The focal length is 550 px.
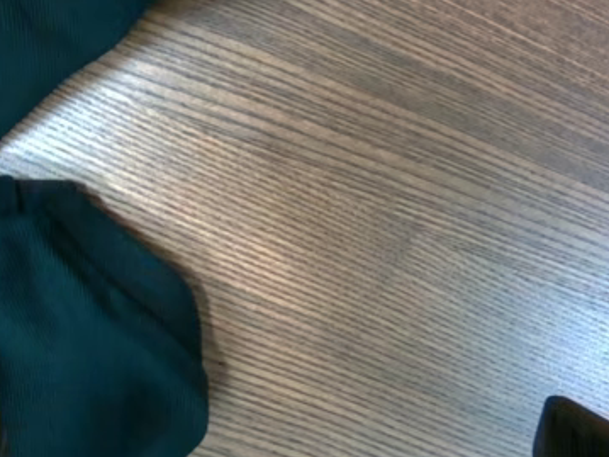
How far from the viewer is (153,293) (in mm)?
150

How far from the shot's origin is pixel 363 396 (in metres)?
0.188

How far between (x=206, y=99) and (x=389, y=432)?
0.417ft

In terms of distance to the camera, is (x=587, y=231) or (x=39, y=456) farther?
(x=587, y=231)

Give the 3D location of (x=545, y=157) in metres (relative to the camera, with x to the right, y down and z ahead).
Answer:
(0.079, -0.024, 0.185)

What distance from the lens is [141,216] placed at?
0.536 ft

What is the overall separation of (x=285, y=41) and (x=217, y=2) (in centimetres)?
2.2

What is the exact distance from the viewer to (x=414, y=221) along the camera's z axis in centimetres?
18.0

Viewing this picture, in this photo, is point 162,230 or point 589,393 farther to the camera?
point 589,393

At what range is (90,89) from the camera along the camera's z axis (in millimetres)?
155

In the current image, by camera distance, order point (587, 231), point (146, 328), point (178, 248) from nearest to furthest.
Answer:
1. point (146, 328)
2. point (178, 248)
3. point (587, 231)

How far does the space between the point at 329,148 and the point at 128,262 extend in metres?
0.069

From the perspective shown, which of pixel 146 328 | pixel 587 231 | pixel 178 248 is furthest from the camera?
pixel 587 231

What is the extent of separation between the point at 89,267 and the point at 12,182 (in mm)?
32

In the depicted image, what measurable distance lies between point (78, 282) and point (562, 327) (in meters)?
0.161

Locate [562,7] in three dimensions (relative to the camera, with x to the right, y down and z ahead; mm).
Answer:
(81, -70, 178)

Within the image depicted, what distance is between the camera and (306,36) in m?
0.164

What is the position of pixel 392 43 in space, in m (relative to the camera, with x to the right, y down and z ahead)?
(0.027, -0.056, 0.169)

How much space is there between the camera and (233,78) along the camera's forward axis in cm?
16.2

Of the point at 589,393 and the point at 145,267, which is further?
the point at 589,393

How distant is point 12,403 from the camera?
0.149 metres

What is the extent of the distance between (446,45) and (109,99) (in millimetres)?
103

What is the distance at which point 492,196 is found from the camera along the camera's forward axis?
184mm
